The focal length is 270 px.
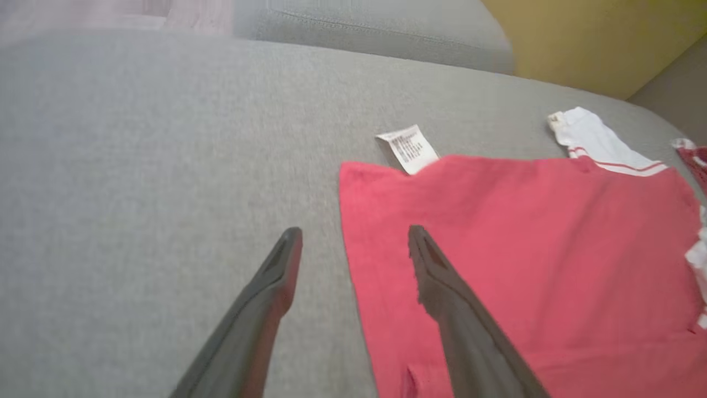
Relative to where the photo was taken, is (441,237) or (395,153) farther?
(395,153)

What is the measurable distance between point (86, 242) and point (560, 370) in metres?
0.29

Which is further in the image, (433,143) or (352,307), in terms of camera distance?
(433,143)

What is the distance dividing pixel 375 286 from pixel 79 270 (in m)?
0.16

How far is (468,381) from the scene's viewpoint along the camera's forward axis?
0.06 meters

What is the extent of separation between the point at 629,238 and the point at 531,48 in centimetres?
53.4

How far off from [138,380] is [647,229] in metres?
0.40

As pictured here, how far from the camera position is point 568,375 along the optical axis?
0.16 meters

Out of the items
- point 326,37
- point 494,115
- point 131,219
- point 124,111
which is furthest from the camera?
point 326,37

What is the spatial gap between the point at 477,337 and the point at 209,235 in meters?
0.15

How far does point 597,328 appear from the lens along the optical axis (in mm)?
182

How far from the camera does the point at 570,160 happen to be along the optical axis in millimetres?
263

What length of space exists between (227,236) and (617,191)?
0.35 m

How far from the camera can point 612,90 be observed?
0.58m

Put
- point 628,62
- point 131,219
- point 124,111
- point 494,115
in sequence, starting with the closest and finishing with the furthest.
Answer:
point 131,219 < point 124,111 < point 494,115 < point 628,62

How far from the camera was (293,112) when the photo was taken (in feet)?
0.75

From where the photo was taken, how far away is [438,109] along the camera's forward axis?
0.28 meters

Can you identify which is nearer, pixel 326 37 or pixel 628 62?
pixel 326 37

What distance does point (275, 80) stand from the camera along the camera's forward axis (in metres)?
0.25

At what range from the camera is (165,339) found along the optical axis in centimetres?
13.0

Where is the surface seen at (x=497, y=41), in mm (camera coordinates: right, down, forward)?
(302, -356, 550)

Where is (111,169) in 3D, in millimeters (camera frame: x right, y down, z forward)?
(-157, -27, 169)

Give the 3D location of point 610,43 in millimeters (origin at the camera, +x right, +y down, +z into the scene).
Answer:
(493, -321, 485)
